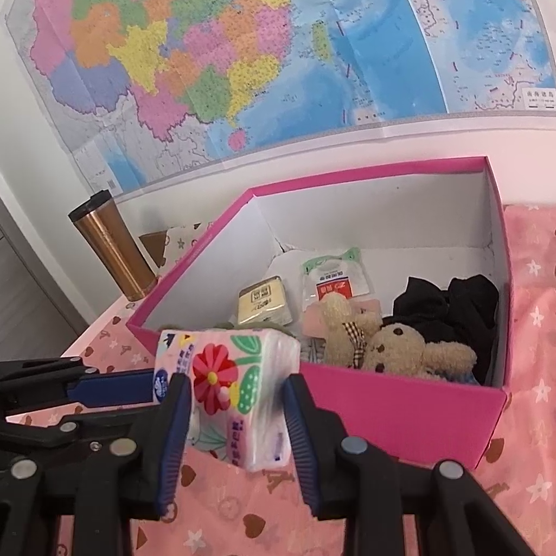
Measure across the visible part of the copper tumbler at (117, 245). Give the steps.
Actual size ≈ 6.7 cm
Edges: (99, 259), (132, 236)
Size in the image = √((132 - 99)² + (259 - 236)²) = 40 px
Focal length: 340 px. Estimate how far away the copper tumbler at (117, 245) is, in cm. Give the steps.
Depth = focal length · actual size / size in the image = 340 · 6.7 / 40 = 57.0 cm
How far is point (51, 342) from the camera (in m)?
1.382
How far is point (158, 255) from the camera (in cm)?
68.8
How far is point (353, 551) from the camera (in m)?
0.047
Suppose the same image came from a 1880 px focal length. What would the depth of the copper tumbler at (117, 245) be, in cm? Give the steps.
Depth = focal length · actual size / size in the image = 1880 · 6.7 / 40 = 314.9 cm
